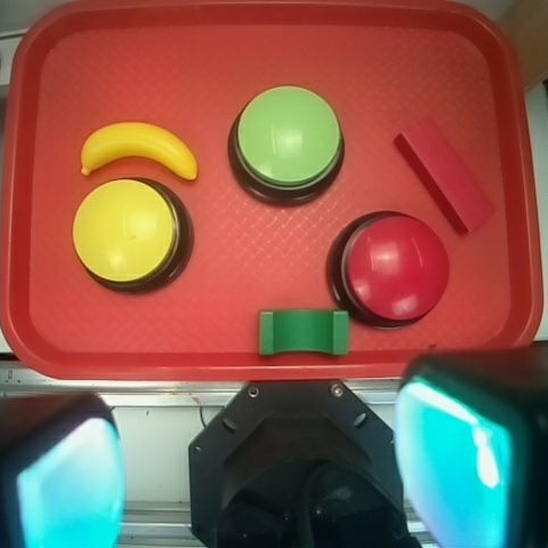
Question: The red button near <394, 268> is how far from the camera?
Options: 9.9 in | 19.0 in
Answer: 9.9 in

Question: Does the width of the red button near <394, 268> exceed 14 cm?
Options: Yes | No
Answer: No

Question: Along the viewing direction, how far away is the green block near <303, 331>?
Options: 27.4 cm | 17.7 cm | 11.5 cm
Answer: 27.4 cm

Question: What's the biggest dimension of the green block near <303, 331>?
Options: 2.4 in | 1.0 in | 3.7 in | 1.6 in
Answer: 2.4 in

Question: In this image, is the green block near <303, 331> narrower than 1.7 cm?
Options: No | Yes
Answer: No

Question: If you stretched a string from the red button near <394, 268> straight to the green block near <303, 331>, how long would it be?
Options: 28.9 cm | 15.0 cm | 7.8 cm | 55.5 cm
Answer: 7.8 cm

